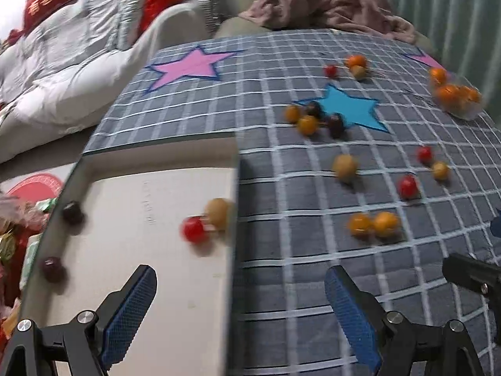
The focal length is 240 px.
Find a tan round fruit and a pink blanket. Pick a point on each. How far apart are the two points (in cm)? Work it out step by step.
Tan round fruit: at (217, 209), depth: about 19.3 cm
Pink blanket: at (296, 0), depth: about 65.6 cm
Difference in the image plane: about 81.3 cm
Depth difference = 65.6 - 19.3 = 46.3 cm
Distance = sqrt(difference in the image plane^2 + depth difference^2) = sqrt(81.3^2 + 46.3^2) = 93.6 cm
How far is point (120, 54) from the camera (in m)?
0.87
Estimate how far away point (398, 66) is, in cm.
36.6
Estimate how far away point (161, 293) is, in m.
0.18
